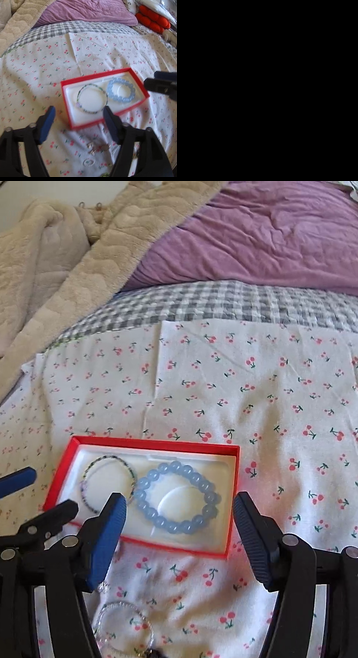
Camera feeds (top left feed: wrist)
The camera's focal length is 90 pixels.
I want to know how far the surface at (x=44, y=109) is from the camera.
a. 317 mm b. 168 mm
b
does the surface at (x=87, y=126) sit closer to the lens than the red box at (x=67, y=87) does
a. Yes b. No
a
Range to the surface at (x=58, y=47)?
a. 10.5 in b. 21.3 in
a
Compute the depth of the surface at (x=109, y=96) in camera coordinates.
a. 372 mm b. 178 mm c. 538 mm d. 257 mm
b
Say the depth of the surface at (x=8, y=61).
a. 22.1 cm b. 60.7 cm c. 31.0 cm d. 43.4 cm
a
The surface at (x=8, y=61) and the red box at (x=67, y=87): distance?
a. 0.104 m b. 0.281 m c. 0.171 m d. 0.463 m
b
